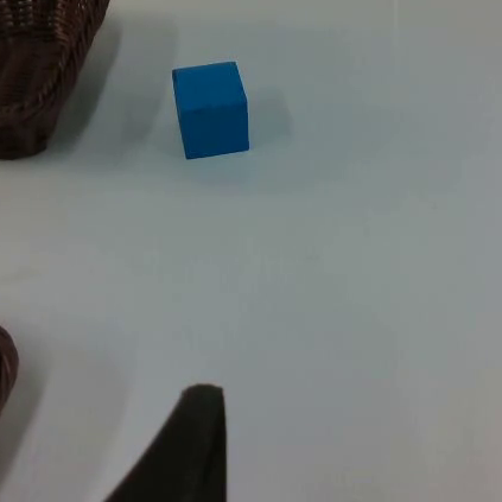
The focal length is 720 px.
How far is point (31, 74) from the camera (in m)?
0.59
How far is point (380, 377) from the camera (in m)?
0.43
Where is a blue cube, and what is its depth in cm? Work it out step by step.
Position in the image: (211, 99)
Opposite edges: (206, 66), (219, 154)
Apparent size = sqrt((219 - 206)^2 + (154 - 66)^2) = 89 px
Actual size ≈ 6.6 cm
Depth = focal length * actual size / apparent size = 720 * 6.6 / 89 = 53.4 cm
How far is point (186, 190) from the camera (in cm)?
52.8
